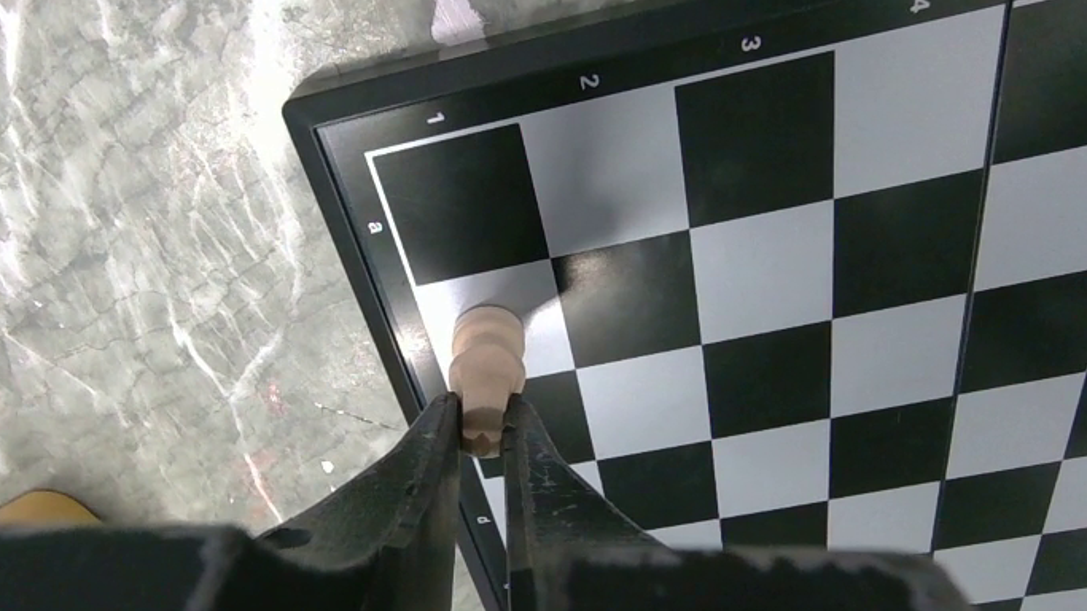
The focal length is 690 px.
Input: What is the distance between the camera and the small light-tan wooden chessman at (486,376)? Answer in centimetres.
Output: The depth is 14.3 centimetres.
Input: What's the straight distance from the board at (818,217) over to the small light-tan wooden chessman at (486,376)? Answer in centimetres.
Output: I'd say 8.1 centimetres.
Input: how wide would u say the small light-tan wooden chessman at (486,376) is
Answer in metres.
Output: It's about 0.016 metres across.
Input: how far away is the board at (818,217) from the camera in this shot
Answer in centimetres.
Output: 15.1 centimetres, roughly.
